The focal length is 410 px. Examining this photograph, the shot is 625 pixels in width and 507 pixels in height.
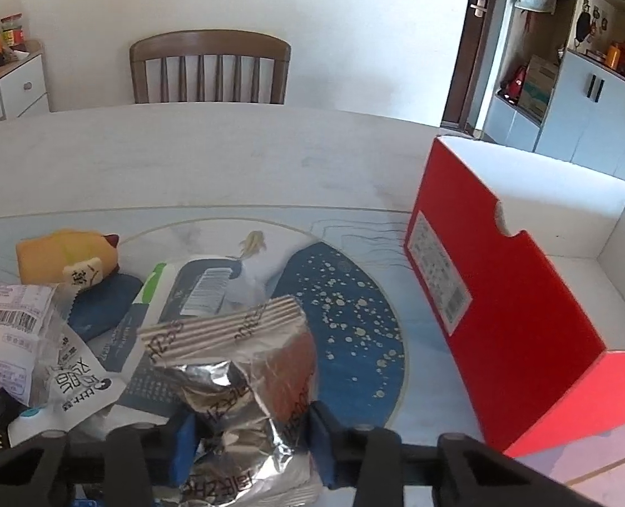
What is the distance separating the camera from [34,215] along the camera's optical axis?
1.103ft

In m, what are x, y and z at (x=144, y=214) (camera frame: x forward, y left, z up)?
(0.353, 0.150, 0.039)

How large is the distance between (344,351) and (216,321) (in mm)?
153

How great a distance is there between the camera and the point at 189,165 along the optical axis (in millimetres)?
433

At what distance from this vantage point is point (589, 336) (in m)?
0.16

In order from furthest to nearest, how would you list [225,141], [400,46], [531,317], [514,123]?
1. [514,123]
2. [400,46]
3. [225,141]
4. [531,317]

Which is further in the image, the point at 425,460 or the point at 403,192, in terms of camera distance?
the point at 403,192

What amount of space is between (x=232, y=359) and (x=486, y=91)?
128.29 inches

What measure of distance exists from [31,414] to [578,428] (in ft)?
1.04

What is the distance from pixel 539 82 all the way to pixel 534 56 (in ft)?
0.65

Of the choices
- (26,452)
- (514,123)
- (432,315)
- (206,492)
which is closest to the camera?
(26,452)

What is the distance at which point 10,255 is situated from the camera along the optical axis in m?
0.29

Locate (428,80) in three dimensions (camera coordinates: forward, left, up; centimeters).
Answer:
(126.2, -39.5, 58.3)

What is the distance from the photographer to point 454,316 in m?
0.28

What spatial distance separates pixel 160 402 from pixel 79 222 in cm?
24.3

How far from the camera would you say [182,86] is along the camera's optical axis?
1.13 meters

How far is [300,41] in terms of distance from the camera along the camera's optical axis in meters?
1.13

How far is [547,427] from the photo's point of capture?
188 millimetres

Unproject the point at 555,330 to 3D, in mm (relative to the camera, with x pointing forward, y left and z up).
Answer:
(179, -122, -33)

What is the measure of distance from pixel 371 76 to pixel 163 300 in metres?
1.21

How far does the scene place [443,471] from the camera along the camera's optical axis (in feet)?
0.25

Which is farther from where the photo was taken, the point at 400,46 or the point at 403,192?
the point at 400,46
